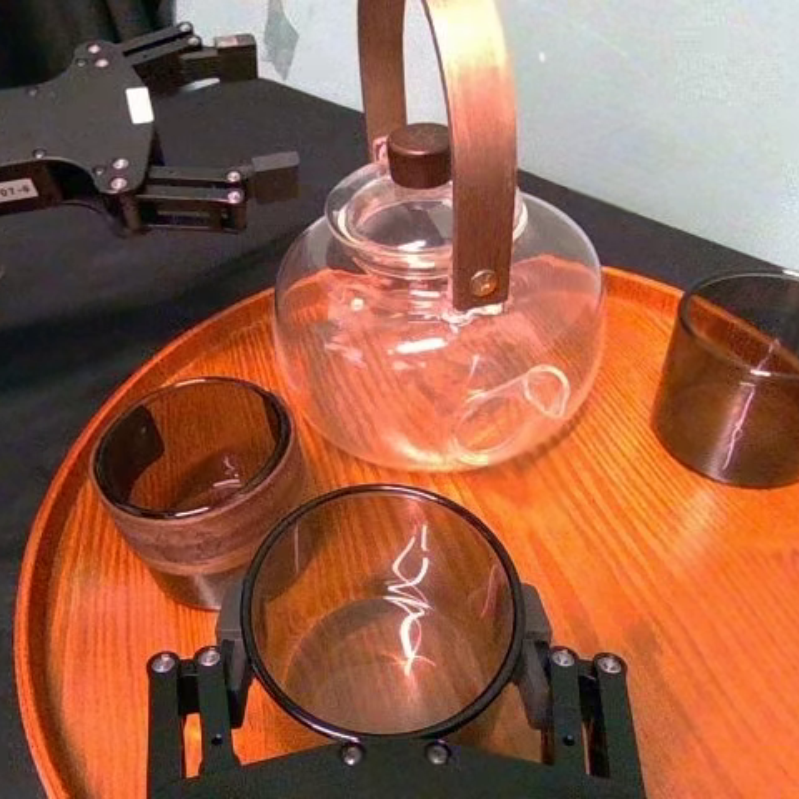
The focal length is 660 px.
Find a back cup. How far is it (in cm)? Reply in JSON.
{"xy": [761, 375], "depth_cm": 21.6}
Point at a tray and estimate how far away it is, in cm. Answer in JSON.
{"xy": [688, 616], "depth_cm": 21.8}
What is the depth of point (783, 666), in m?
0.20
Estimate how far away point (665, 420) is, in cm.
26.4
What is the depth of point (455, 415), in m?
0.24
